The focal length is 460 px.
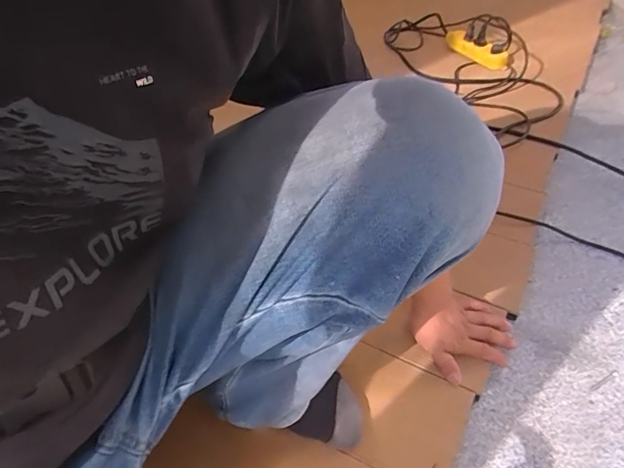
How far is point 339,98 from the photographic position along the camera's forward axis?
29.6cm

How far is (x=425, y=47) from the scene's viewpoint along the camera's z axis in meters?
1.41

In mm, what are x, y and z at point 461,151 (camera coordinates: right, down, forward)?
(87, -48, 262)

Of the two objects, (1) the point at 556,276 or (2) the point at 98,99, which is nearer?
(2) the point at 98,99

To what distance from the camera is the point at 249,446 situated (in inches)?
22.27

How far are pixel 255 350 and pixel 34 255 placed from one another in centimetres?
19.0

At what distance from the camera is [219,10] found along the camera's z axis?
8.87 inches

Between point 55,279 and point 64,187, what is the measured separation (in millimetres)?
46

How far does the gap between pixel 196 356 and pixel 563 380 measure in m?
0.55

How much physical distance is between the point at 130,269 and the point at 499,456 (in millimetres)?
527

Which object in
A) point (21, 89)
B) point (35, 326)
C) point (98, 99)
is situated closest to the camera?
point (21, 89)

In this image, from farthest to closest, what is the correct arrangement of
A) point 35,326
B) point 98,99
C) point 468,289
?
point 468,289, point 35,326, point 98,99

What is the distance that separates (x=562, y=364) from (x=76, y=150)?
0.69m

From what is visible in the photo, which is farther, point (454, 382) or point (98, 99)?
point (454, 382)

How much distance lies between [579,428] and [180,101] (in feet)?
2.11

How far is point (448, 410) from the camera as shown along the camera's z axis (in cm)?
61.3

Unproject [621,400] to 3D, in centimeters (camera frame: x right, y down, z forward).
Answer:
(42.6, 23.0, 62.2)

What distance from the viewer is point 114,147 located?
0.686 feet

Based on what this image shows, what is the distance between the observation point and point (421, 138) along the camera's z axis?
0.26 metres

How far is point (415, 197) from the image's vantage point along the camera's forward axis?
0.26 metres

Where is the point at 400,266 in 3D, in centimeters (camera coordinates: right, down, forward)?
(5.3, 1.9, 27.2)

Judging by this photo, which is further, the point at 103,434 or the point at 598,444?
the point at 598,444

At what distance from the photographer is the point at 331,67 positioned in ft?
1.15
